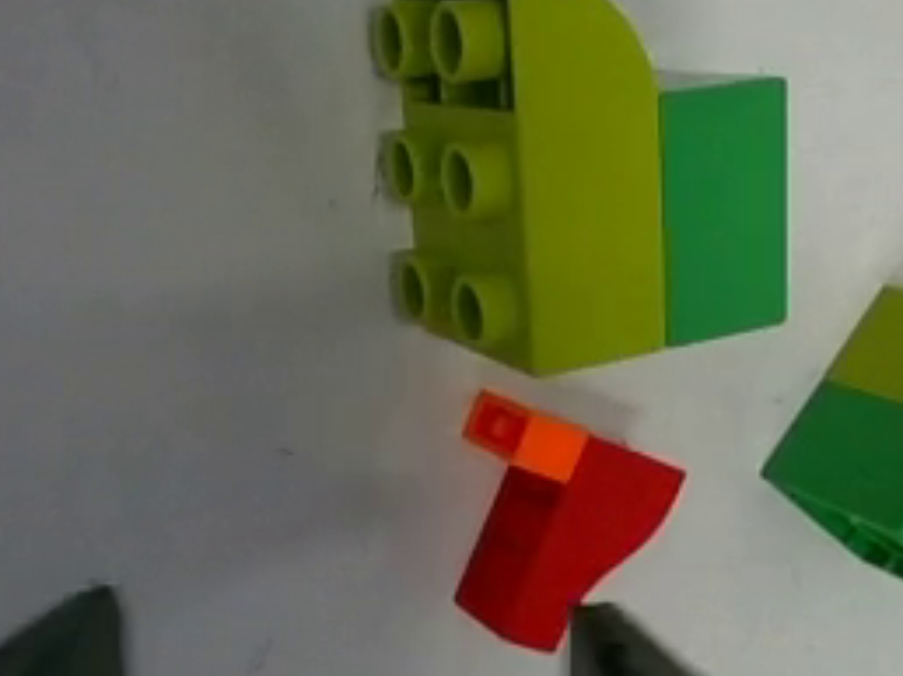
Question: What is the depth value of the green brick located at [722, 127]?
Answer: ~16.7cm.

